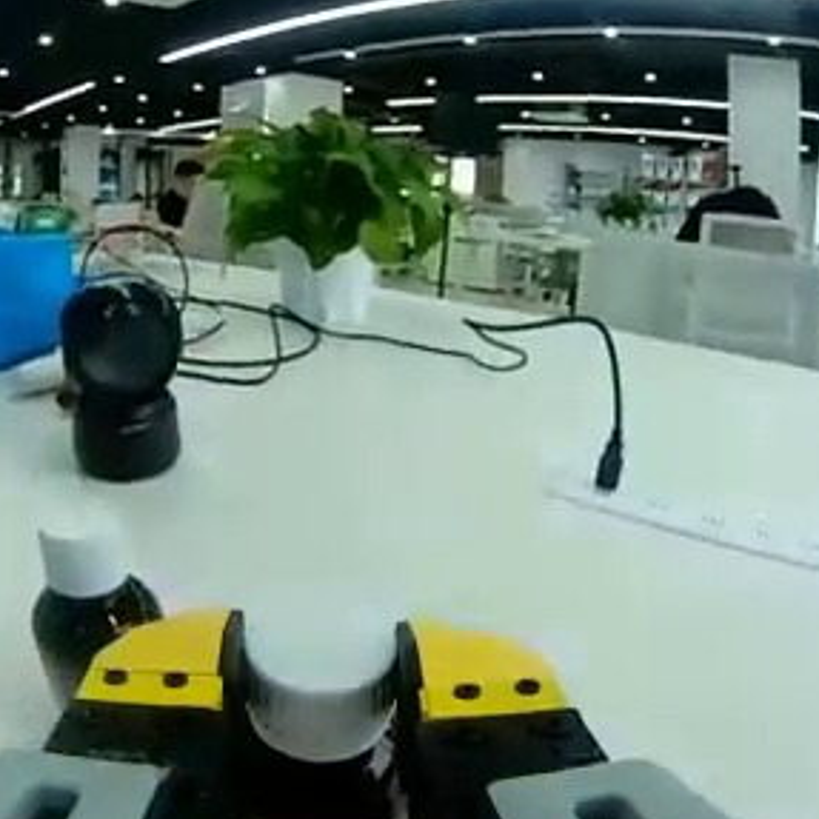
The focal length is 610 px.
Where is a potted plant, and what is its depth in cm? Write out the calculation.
Pixel: (349, 198)
Edges: (255, 127), (390, 262)
Size in pixels = sqrt((390 - 255)^2 + (262 - 127)^2) = 191 px
Real size: about 26.5 cm
Distance = focal length * real size / size in pixels = 610 * 26.5 / 191 = 84.6 cm
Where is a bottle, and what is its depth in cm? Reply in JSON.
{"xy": [89, 603], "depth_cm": 16.7}
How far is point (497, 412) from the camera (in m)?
0.557
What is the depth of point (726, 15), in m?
3.504
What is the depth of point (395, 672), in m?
0.090
